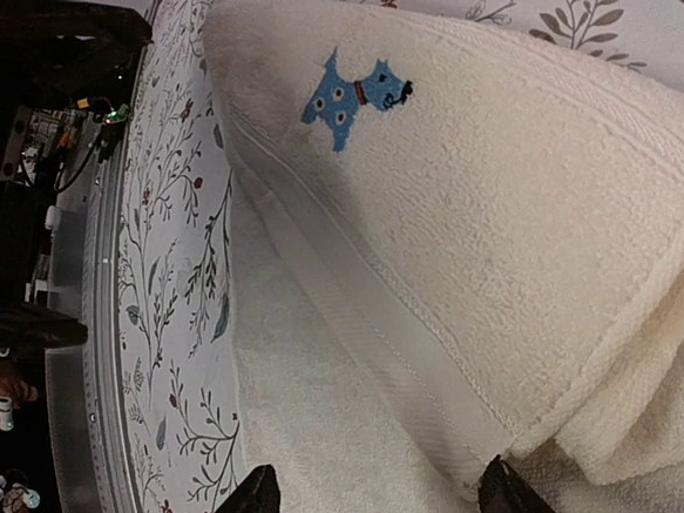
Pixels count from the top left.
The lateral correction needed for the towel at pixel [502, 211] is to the right.
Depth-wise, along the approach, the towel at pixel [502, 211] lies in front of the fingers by 2.5 cm.
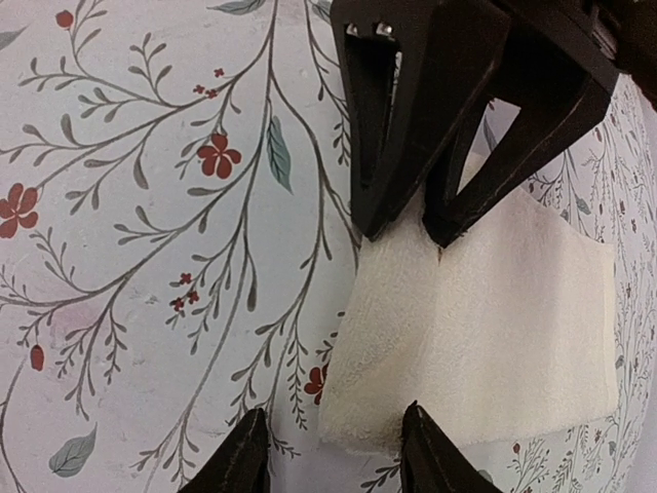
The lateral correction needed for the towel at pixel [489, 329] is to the right.
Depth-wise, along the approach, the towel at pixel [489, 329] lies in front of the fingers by 4.8 cm.
